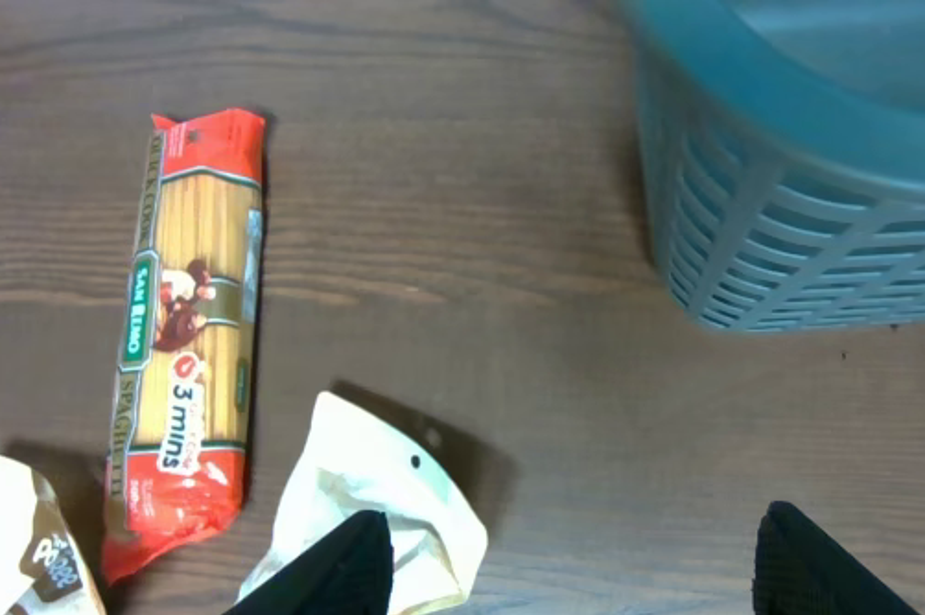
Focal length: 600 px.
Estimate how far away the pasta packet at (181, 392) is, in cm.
38.7
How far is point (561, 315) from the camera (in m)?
0.393
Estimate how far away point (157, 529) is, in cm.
33.5
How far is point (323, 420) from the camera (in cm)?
36.6
